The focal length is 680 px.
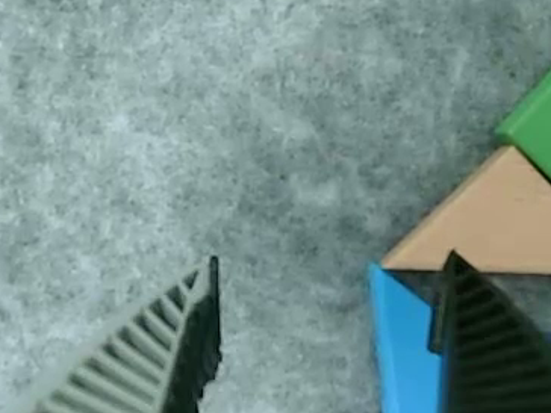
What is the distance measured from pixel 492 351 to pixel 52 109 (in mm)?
95

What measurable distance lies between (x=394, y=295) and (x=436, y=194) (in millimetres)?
22

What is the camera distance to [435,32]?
13.4cm

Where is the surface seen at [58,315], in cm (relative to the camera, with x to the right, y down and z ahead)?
(-4.5, 2.2, 14.2)

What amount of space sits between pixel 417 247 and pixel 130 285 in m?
0.06

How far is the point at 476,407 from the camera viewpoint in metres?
0.10

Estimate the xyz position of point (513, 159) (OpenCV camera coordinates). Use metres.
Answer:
(0.045, -0.009, 0.127)

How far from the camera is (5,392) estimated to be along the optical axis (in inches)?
5.67

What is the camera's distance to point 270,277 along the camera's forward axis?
14.0 centimetres

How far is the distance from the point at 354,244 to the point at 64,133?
0.06 metres

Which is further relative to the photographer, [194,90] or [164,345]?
[194,90]

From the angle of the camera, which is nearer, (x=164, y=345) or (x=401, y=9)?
(x=164, y=345)

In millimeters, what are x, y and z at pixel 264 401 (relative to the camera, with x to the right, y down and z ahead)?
(-2, 40, 143)

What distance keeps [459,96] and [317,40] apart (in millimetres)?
31

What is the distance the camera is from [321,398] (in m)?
0.14

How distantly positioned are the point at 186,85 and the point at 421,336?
0.07 metres

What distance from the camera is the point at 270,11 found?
5.30 inches

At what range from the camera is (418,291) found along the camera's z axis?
139mm

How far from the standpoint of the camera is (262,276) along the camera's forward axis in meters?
0.14

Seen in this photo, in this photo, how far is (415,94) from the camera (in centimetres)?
13.6

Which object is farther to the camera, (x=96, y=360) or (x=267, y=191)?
(x=267, y=191)
